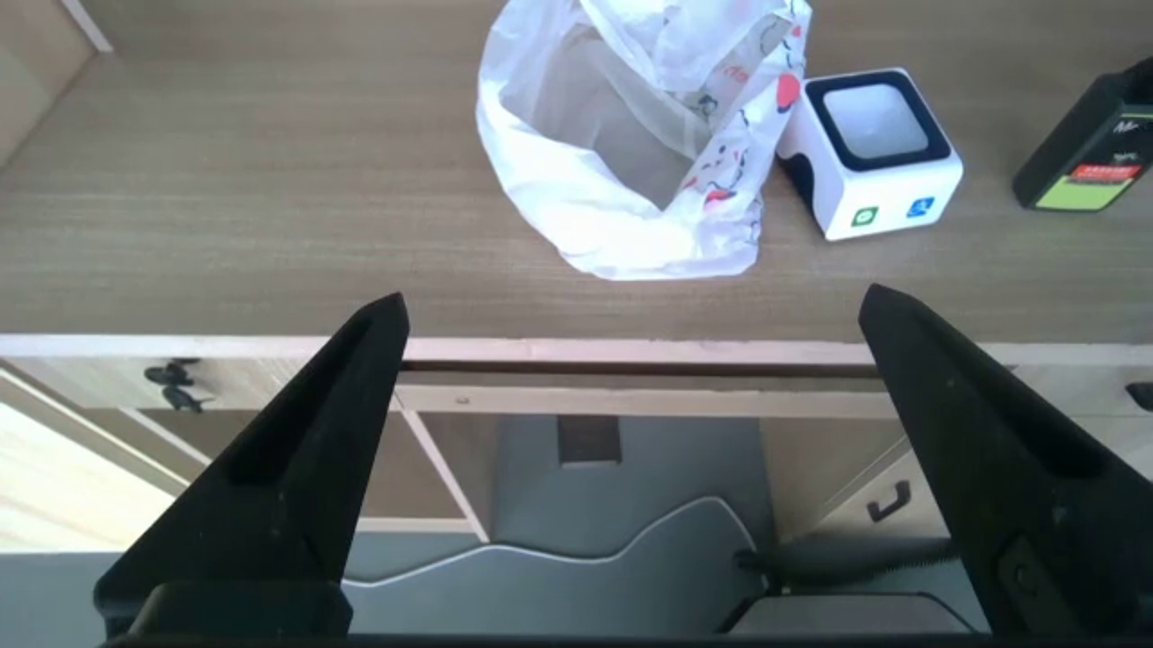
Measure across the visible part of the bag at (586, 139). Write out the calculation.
Real size ≈ 21.1 cm
Edge pixels: (481, 139), (777, 139)
Size in the image = 777 − 481 = 296 px
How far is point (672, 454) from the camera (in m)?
1.109
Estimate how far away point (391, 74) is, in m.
0.554
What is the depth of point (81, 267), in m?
0.423
